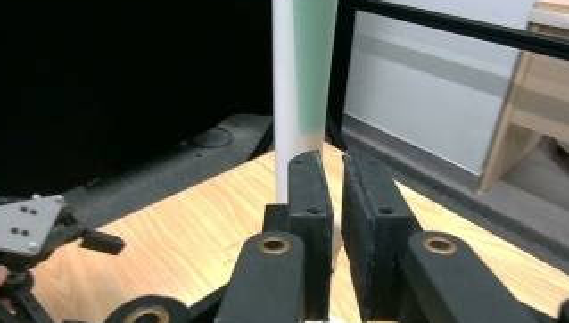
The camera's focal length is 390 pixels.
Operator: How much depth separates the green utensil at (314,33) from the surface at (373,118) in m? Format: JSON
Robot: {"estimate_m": 1.67}
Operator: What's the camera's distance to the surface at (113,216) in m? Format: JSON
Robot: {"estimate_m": 1.37}
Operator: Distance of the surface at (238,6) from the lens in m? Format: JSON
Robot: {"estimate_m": 1.57}
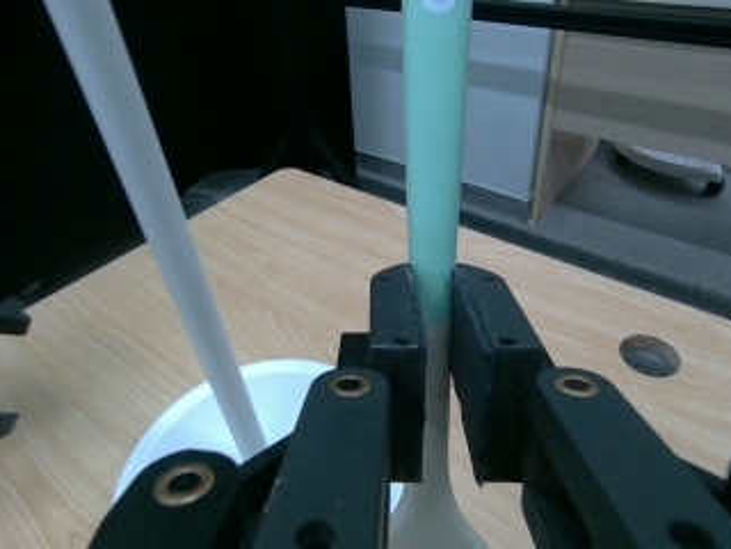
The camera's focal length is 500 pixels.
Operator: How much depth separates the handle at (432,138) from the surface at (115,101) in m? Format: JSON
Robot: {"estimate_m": 0.10}
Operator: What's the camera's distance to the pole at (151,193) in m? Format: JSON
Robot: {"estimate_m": 0.21}
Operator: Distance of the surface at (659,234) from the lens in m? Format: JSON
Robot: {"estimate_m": 1.46}
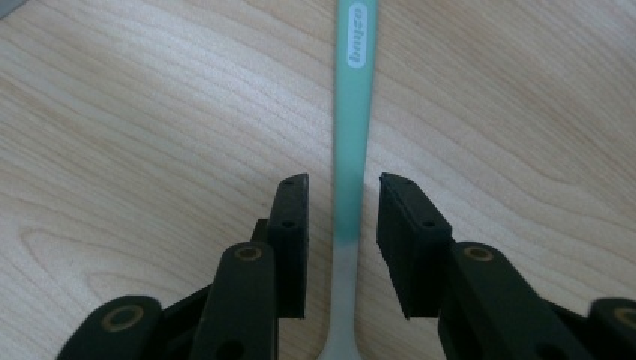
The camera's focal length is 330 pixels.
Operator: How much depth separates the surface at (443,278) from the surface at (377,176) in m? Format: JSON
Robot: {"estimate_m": 0.05}
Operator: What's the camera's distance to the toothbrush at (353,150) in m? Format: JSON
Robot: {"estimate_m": 0.12}
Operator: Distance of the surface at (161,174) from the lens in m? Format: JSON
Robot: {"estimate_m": 0.12}
